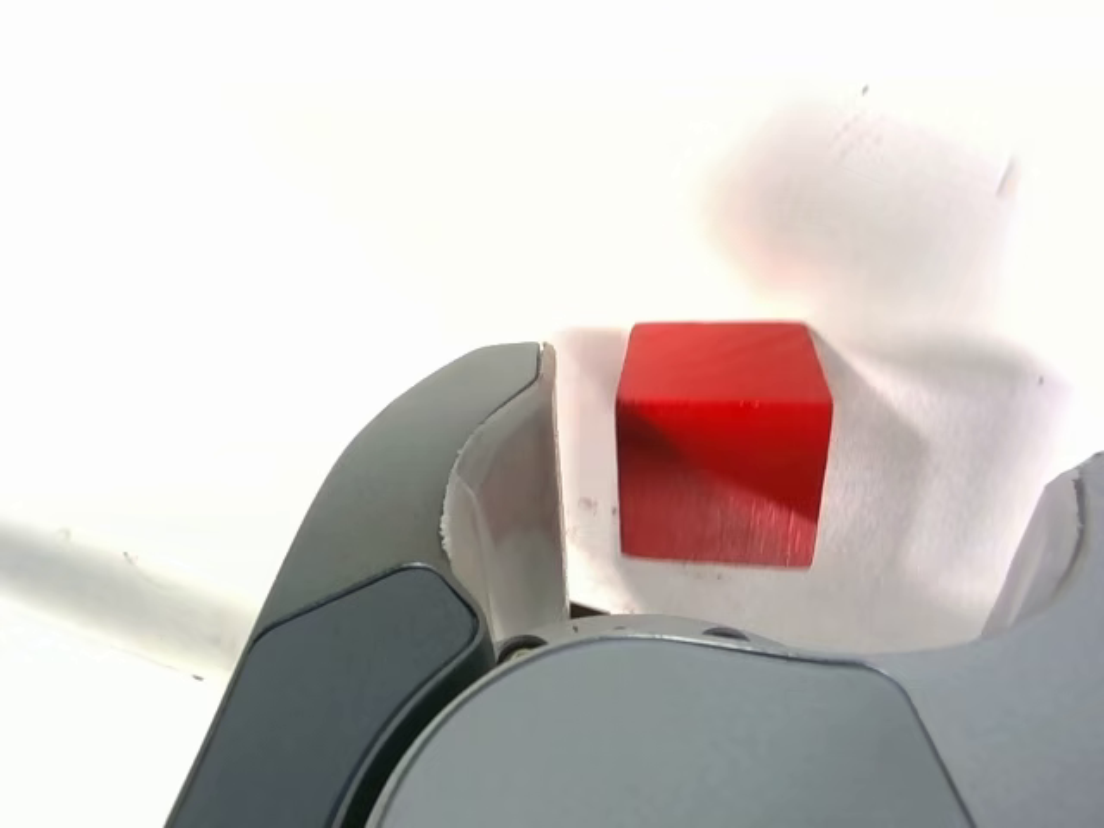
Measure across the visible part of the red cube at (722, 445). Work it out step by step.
Physical size ≈ 3.6 cm
Endpoints: (616, 445), (828, 445)
Size in pixels = 828 − 616 = 212 px
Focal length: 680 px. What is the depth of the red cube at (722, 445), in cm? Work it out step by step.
Depth = focal length × physical size / size in pixels = 680 × 3.6 / 212 = 11.5 cm
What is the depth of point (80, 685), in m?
0.302
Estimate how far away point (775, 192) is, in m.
0.143
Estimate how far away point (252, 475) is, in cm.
21.6
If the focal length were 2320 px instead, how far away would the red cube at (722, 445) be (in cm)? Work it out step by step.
Depth = focal length × physical size / size in pixels = 2320 × 3.6 / 212 = 39.4 cm
